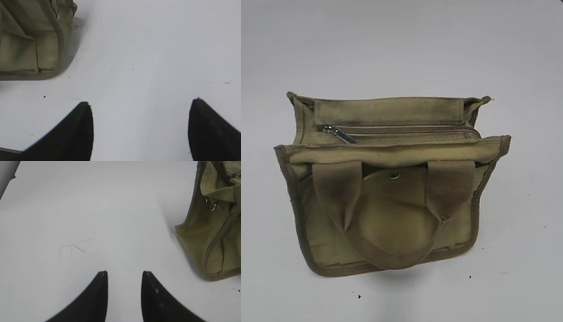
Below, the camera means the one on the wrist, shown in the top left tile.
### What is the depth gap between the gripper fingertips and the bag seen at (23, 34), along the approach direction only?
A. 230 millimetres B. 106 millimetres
A.

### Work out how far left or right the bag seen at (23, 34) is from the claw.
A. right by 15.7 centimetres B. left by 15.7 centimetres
B.

